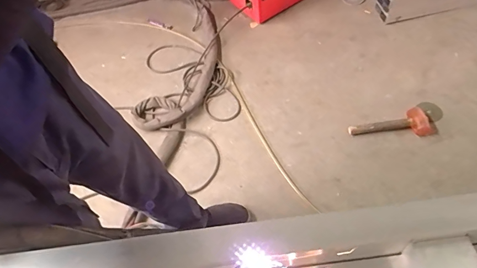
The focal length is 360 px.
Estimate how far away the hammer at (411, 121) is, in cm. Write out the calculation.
Opposite edges: (348, 128), (437, 130)
Physical span across the view ~ 34.7 cm
Apparent span = sqrt((437 - 348)**2 + (130 - 128)**2) = 89 px
Depth = focal length * physical span / apparent span = 360 * 34.7 / 89 = 140.4 cm
